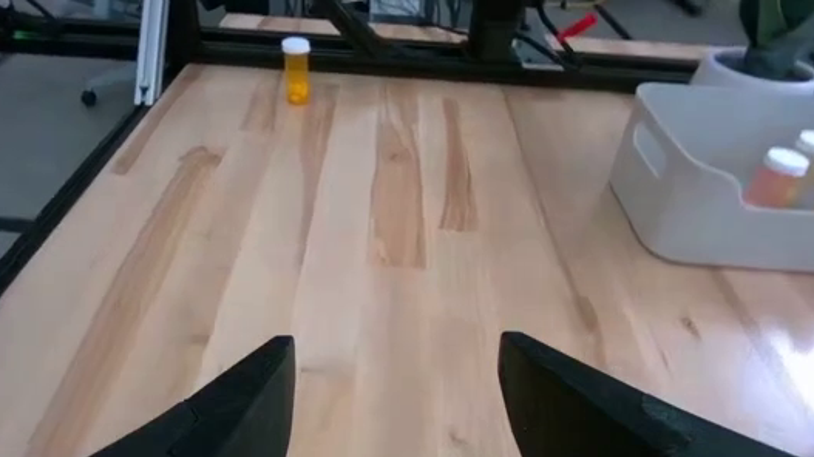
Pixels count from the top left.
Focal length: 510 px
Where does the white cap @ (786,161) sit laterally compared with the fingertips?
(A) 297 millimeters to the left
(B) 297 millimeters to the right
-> B
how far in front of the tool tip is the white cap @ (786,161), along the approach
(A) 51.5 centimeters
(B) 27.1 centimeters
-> B
